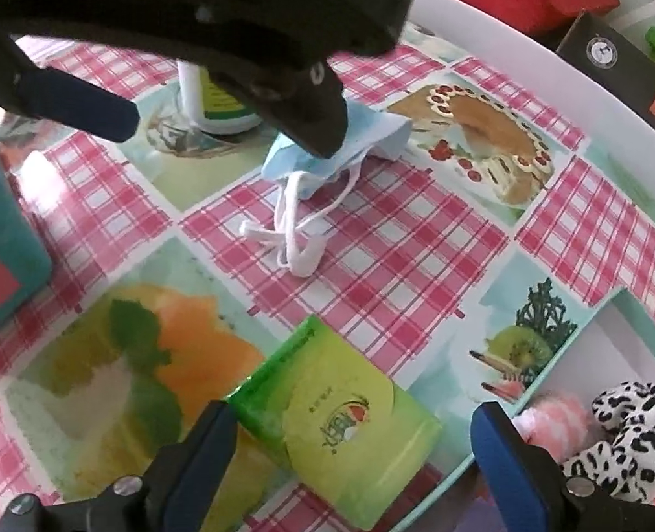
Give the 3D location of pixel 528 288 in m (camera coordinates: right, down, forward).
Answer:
(0.103, 0.010, 0.185)

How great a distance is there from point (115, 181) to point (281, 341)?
0.131m

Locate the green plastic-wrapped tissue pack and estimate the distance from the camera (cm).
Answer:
(344, 426), 11.8 cm

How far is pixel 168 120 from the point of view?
0.227 meters

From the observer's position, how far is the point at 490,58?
1.121 feet

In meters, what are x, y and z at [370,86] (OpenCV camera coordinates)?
(0.029, -0.129, 0.263)

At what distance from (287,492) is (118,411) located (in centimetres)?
7.2

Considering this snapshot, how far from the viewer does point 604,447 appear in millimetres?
100

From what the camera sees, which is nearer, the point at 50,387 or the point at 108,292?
the point at 50,387

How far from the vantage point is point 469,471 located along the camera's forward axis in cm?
11.1

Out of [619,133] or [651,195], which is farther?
[619,133]

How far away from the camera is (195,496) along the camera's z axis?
78 millimetres

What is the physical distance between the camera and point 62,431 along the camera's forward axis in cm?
12.6

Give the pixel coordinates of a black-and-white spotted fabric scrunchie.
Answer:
(635,439)

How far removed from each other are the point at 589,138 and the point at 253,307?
29.7cm

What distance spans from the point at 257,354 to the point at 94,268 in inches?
3.59

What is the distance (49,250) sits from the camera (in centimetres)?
16.9

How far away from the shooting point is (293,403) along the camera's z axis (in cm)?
12.0

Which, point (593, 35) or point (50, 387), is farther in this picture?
point (593, 35)
